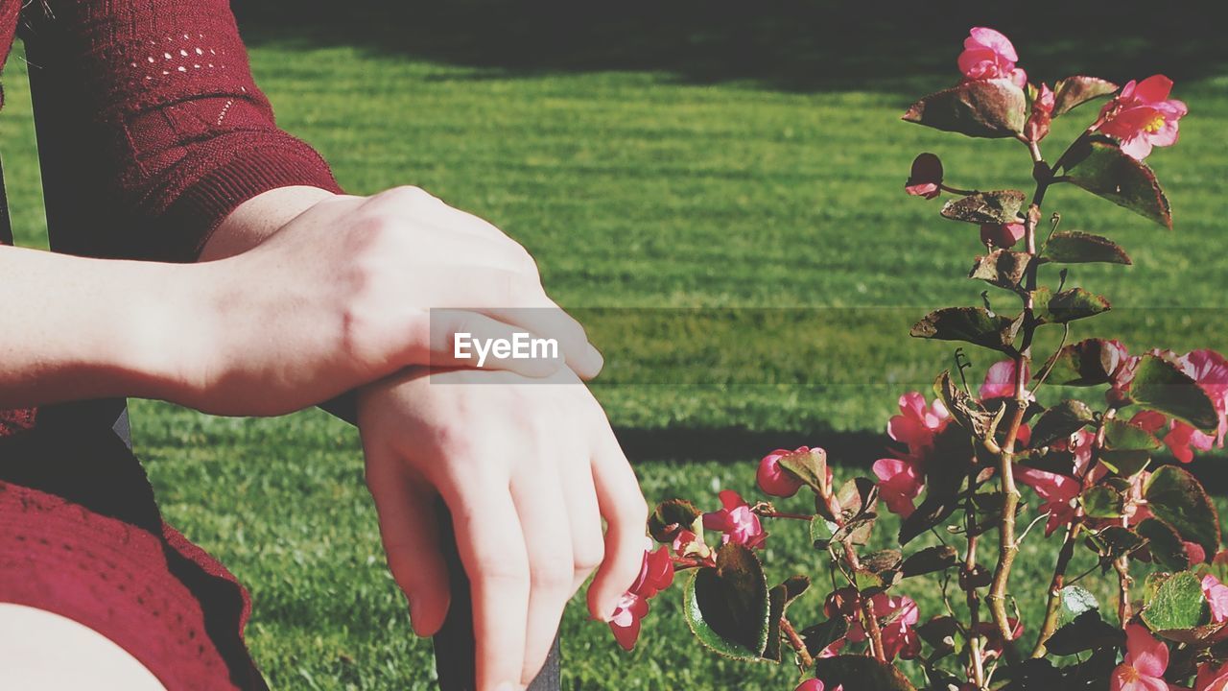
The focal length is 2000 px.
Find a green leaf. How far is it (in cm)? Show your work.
Pixel: (974, 109)
Opposite edges: (904, 113), (1027, 107)
Span in the image = sqrt((1027 - 904)**2 + (113 - 107)**2) = 123 px
True span ~ 5.9 cm
Depth = focal length * true span / span in the image = 2000 * 5.9 / 123 = 95.9 cm
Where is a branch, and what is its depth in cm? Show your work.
Pixel: (1018, 411)
Opposite edges: (1007, 658), (1036, 145)
Span in the image = sqrt((1036 - 1007)**2 + (658 - 145)**2) = 514 px
True span ~ 25.5 cm
Depth = focal length * true span / span in the image = 2000 * 25.5 / 514 = 99.2 cm
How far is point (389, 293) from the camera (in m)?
0.754
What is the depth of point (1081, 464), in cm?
103.0
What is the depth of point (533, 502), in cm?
74.8
